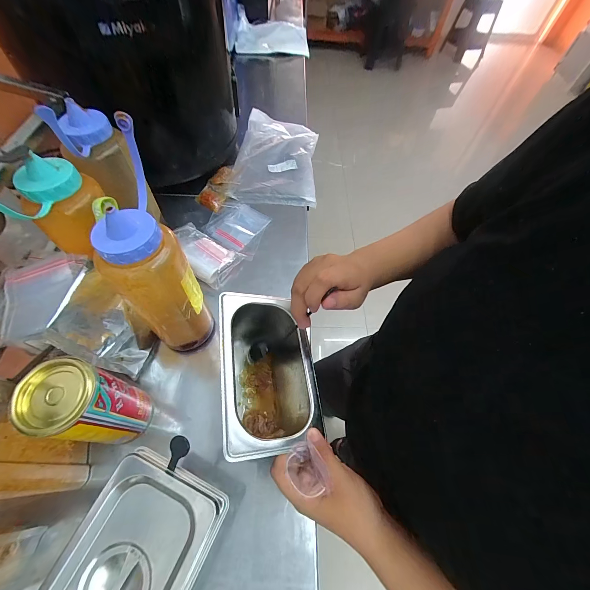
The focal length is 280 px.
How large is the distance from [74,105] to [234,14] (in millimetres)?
1149

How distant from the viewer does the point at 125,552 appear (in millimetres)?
244

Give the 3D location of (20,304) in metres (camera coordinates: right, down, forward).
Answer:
(-0.322, 0.011, 0.331)

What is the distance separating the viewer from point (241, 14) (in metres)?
1.131

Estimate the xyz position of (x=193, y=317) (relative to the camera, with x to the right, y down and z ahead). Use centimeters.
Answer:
(-13.5, 3.0, 37.7)

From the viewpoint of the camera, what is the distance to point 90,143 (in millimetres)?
367

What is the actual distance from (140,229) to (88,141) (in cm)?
20.1

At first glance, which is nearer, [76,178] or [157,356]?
[76,178]

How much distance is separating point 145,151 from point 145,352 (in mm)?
409

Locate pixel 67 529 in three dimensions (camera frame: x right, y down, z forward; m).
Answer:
(-0.269, 0.278, 0.334)

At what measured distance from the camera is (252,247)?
53.5 centimetres

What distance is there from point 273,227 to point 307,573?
1.703 feet

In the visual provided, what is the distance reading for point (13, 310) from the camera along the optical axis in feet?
1.071

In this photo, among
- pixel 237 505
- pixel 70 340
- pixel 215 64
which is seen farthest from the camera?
pixel 215 64

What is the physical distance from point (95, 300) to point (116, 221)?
0.101 metres

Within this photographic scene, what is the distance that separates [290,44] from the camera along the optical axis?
46.88 inches

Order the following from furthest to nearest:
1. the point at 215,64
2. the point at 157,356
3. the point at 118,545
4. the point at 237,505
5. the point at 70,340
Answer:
the point at 215,64, the point at 157,356, the point at 237,505, the point at 70,340, the point at 118,545

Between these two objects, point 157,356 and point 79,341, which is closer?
point 79,341

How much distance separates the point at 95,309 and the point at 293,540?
0.354m

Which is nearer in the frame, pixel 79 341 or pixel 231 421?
pixel 231 421

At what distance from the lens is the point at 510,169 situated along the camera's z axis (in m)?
0.316

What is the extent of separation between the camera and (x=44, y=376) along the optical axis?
10.50 inches

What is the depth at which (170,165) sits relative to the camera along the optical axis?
597 millimetres
